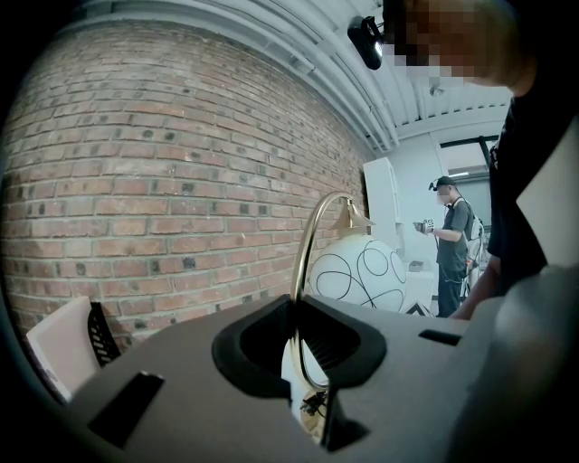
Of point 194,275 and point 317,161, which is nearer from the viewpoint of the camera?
point 194,275

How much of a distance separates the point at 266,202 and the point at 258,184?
0.078 meters

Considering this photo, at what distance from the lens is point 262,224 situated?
54.2 centimetres

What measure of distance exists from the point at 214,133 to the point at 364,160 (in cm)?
170.8

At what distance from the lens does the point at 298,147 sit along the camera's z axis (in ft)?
2.321

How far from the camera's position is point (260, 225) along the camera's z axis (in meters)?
0.534

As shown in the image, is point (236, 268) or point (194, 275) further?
point (236, 268)

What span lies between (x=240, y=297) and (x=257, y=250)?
0.194m

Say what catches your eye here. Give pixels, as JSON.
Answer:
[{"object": "globe", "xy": [357, 271]}]

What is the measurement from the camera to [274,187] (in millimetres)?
588

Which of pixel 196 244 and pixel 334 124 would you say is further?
pixel 334 124

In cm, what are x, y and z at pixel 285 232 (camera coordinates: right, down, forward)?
(-2.7, 1.4, 61.7)

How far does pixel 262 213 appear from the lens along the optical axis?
21.38 inches

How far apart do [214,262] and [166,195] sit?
262 mm

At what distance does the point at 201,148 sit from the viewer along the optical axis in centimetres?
38.2

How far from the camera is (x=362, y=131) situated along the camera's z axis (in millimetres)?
1701

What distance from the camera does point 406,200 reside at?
174.6 cm

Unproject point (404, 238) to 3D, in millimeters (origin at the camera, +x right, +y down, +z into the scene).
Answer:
(1773, 133, 1776)
